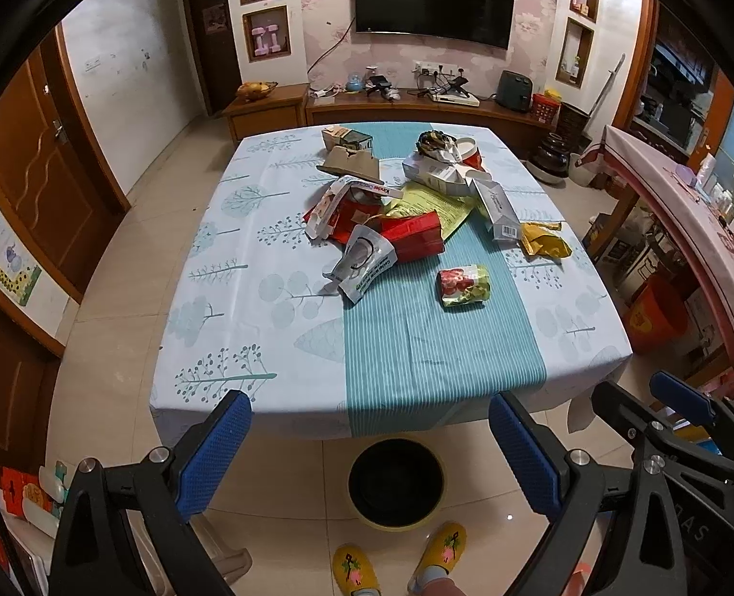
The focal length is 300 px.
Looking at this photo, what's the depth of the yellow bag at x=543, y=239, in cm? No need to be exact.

Looks like 38 cm.

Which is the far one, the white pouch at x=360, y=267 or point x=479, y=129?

Probably point x=479, y=129.

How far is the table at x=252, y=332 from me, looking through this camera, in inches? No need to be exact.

Estimated at 13 in.

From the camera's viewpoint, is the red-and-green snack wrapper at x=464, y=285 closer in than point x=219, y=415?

No

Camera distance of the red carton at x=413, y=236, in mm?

It's about 338 mm away.

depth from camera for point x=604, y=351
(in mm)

Close to 297 mm.

